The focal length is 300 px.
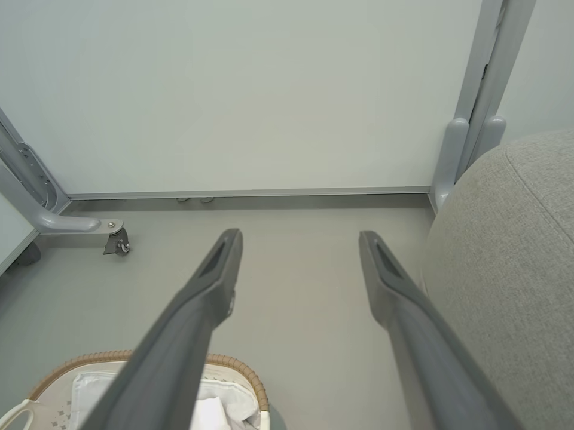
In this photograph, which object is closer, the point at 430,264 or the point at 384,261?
the point at 384,261

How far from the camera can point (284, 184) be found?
0.69 metres

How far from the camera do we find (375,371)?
455mm

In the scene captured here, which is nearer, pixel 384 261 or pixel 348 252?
pixel 384 261

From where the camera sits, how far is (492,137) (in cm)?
55.4

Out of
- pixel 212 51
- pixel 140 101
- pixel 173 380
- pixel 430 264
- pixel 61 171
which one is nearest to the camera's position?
pixel 173 380

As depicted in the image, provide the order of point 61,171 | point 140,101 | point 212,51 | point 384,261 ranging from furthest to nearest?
point 61,171 → point 140,101 → point 212,51 → point 384,261

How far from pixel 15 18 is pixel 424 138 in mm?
790

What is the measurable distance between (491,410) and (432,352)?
1.4 centimetres

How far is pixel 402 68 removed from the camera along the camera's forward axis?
0.50 metres

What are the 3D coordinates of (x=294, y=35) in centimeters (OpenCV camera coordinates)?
(1.3, -29.9, 48.2)

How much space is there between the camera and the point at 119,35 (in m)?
0.51

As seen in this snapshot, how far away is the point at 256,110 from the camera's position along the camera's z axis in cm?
57.7

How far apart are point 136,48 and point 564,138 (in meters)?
0.64

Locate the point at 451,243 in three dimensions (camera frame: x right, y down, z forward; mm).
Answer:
(190, 33, 336)

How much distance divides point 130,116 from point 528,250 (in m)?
0.69

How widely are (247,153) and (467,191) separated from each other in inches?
17.37

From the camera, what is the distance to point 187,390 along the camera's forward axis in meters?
0.07

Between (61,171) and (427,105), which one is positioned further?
(61,171)

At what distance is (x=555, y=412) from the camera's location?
176 mm

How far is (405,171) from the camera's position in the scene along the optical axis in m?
0.63

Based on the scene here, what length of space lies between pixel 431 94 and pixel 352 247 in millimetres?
336

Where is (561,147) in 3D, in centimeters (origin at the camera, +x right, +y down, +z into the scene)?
(26.4, -6.6, 27.2)
